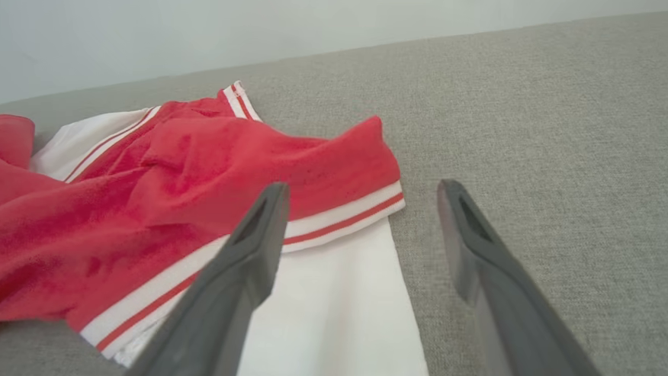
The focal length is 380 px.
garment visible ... Yes
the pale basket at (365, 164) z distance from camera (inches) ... Can't see any pale basket
